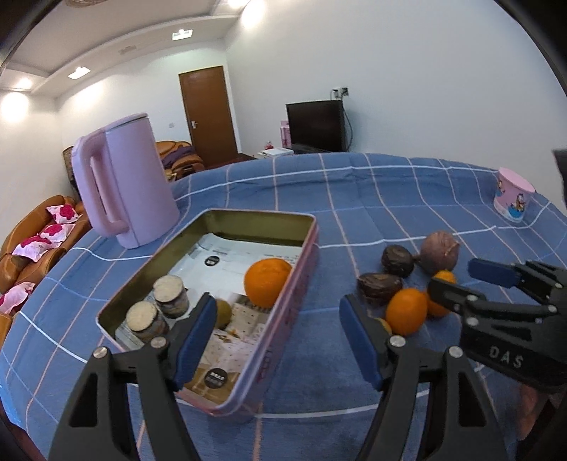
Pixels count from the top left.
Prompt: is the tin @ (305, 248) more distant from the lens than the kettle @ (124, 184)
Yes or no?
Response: no

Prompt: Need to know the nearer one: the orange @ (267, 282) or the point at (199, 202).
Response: the orange @ (267, 282)

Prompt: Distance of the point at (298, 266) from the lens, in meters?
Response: 0.173 m

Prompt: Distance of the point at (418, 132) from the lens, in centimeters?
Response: 97.3 cm

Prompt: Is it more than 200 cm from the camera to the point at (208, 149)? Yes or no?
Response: yes

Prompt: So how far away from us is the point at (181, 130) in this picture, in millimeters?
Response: 3385 mm

